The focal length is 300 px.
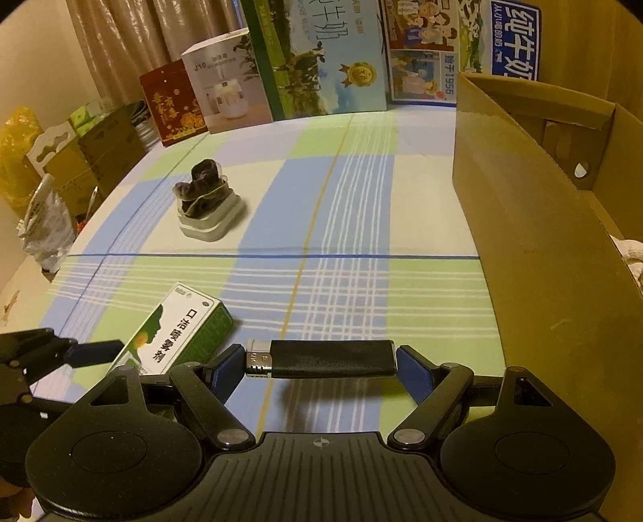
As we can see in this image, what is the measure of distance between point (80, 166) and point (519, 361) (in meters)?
1.282

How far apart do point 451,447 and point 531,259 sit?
12.4 cm

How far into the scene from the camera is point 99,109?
0.917 m

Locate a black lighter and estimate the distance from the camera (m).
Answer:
(330,358), 0.137 m

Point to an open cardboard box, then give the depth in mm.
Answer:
[542, 240], 115 mm

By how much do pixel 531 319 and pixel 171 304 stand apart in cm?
25.0

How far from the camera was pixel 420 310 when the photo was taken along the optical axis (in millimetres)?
212

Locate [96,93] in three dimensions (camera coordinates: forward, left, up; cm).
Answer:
(116.4, 135.2, 111.1)

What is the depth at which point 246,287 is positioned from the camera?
25.5 cm

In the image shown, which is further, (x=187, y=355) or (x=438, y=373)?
(x=187, y=355)

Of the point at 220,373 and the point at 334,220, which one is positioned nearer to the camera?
the point at 220,373

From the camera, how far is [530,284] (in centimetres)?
13.4

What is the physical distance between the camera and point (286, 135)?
0.435 metres

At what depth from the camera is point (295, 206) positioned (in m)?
0.314

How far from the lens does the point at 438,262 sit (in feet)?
0.775

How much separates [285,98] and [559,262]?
0.483 m

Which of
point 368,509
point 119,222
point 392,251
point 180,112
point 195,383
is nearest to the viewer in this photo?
point 368,509

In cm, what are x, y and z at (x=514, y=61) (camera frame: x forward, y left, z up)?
(32.3, -32.1, 35.9)

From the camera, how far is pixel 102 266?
320mm
